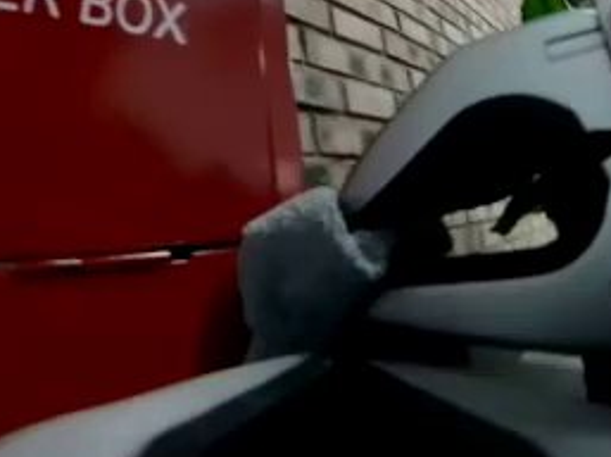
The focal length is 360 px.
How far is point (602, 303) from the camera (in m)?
0.069
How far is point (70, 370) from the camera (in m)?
0.083
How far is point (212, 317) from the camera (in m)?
0.116
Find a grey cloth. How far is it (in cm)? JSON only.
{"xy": [307, 270], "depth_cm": 10.1}
